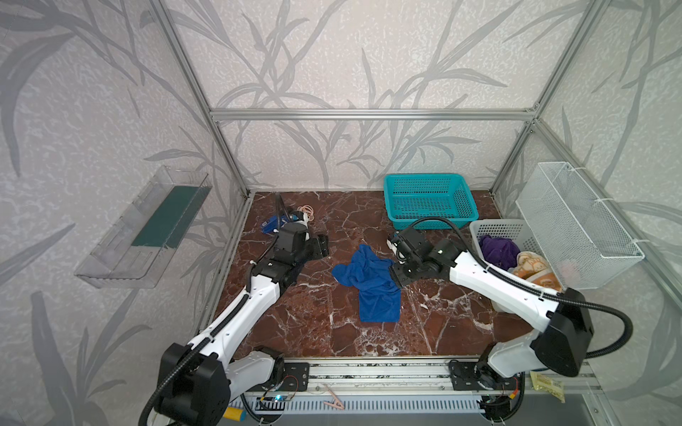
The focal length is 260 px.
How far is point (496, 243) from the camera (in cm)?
93.8
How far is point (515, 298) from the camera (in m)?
0.461
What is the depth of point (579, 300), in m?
0.435
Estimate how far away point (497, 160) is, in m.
1.170
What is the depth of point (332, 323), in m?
0.861
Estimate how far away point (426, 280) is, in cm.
95.7
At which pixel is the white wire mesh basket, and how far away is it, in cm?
(580, 249), 78.5 cm
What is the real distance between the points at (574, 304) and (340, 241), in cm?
77.4
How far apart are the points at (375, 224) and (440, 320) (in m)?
0.445
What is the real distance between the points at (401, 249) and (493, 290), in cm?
22.5
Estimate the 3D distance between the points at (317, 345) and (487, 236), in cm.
73.2
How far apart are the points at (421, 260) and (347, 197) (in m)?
0.683
